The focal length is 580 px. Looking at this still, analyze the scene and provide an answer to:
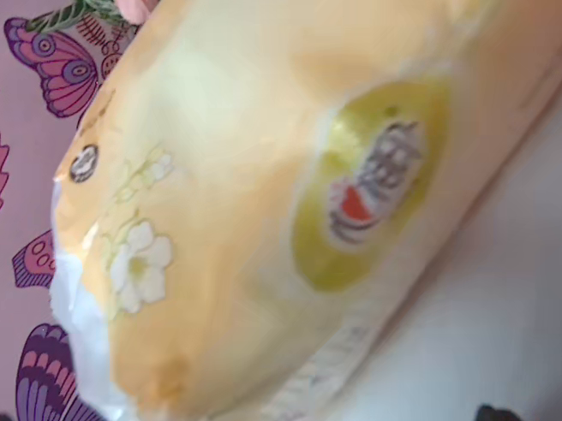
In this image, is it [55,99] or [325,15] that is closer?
[325,15]

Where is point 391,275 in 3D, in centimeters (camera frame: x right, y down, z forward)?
(2.1, 1.1, 11.6)

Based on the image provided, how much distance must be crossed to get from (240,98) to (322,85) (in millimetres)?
20

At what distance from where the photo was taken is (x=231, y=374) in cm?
11.0

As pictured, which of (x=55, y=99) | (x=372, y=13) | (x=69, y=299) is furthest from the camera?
(x=55, y=99)

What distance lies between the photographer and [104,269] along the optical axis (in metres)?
0.129

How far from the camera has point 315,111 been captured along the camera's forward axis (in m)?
0.106

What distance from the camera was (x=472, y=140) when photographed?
108 millimetres

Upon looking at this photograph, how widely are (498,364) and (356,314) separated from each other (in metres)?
0.027

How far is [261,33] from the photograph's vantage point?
4.58 inches

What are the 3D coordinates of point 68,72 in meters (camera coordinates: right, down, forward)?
(-0.236, -0.143, 0.609)

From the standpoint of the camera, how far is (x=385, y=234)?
108 mm

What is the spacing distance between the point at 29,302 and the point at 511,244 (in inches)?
25.10

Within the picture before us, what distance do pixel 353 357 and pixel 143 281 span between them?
0.151 ft

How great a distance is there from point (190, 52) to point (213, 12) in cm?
1.0

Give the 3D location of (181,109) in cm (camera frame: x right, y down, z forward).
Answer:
(-2.3, -2.2, 12.7)

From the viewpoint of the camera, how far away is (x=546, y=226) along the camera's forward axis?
0.382 feet

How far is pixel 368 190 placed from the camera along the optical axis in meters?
0.102

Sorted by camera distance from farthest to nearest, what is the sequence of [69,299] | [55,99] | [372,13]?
[55,99]
[69,299]
[372,13]

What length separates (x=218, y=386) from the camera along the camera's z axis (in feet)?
0.360

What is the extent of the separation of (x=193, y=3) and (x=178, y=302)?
0.215ft

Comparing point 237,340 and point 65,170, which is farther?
point 65,170
